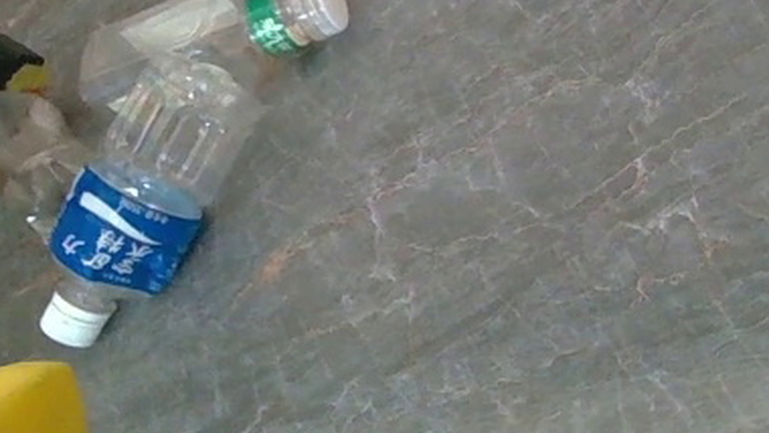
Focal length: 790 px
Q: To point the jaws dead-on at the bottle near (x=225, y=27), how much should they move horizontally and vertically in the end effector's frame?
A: 14.4 centimetres to the left, then 8.9 centimetres down
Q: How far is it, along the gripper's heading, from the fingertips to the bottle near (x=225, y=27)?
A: 36.1 centimetres
